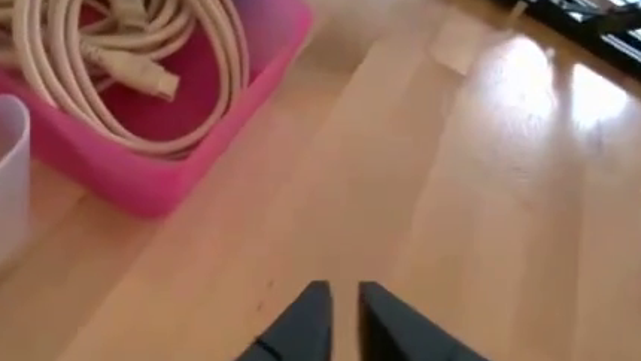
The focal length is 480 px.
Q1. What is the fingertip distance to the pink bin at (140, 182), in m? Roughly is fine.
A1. 0.17 meters.

